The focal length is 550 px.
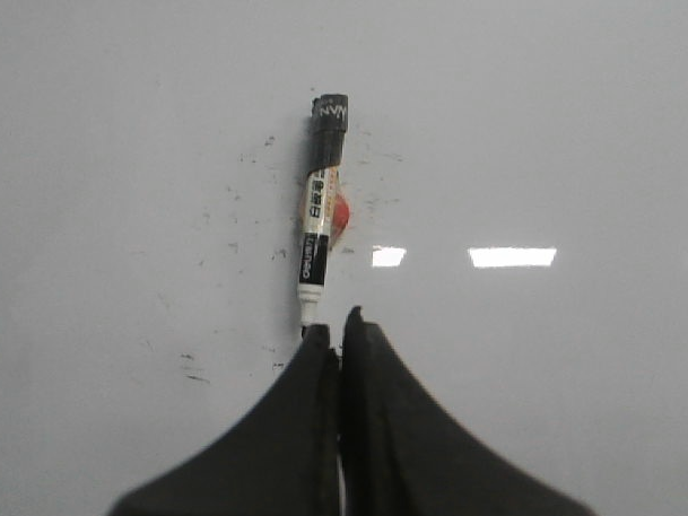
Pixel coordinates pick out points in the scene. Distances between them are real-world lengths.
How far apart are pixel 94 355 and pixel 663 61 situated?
0.387 m

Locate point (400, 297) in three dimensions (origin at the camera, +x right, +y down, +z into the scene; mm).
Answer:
(34, 24, 333)

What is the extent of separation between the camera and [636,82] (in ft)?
1.118

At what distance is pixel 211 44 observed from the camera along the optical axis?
0.336 metres

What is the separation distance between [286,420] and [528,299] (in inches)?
10.99

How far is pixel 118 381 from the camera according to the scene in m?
0.328

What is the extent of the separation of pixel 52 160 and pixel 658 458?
1.301 feet

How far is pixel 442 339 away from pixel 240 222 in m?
0.139

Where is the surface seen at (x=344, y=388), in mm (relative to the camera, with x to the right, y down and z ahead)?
(0, 27, 117)

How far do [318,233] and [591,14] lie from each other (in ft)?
0.726

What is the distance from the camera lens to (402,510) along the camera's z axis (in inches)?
2.52

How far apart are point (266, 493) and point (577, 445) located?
0.317 metres

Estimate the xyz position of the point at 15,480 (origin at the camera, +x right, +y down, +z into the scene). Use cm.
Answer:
(-18.9, 12.8, 32.7)

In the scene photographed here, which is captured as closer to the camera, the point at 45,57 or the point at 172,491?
the point at 172,491

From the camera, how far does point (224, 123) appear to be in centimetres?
33.4

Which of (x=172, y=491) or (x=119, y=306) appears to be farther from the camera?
(x=119, y=306)

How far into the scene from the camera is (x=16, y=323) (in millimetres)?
326

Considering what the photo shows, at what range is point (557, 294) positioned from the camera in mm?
334

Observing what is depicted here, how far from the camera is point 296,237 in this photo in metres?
0.331

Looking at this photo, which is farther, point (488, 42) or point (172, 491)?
point (488, 42)

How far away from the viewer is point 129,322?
0.327 metres
